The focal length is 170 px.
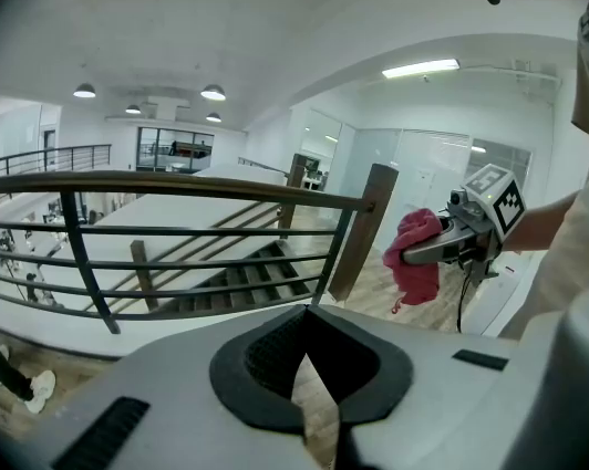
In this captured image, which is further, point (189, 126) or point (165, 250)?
point (189, 126)

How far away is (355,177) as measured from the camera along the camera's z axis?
3.641 meters

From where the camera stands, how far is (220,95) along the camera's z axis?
270.9 cm

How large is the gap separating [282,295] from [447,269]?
3.704 m

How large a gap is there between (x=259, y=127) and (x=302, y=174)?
3992mm

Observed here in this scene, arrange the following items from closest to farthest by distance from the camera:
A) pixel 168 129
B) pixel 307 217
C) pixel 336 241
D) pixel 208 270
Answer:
pixel 336 241 → pixel 208 270 → pixel 307 217 → pixel 168 129

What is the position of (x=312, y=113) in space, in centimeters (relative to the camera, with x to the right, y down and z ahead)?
(36.7, -263.7, 309.1)

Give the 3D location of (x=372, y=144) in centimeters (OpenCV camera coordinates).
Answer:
(170.3, -199.2, 314.8)

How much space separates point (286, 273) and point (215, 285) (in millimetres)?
1052

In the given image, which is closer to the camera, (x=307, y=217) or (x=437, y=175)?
(x=437, y=175)

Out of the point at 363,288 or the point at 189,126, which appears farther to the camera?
the point at 189,126

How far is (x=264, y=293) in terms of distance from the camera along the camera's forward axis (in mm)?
1932

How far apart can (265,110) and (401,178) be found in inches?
130.09

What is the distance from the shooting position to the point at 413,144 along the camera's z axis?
2.352 meters

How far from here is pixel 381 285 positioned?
1994mm

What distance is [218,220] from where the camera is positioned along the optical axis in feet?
7.128

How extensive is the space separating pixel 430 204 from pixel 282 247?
2.456 meters

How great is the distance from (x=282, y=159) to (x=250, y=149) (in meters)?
3.509

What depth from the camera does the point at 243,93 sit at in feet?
14.959

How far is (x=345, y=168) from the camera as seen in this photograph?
3.879m

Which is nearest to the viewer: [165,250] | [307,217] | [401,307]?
[401,307]

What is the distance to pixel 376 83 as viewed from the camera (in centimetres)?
269.5

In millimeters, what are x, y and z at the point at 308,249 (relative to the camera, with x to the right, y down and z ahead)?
(211, 222, 2551)
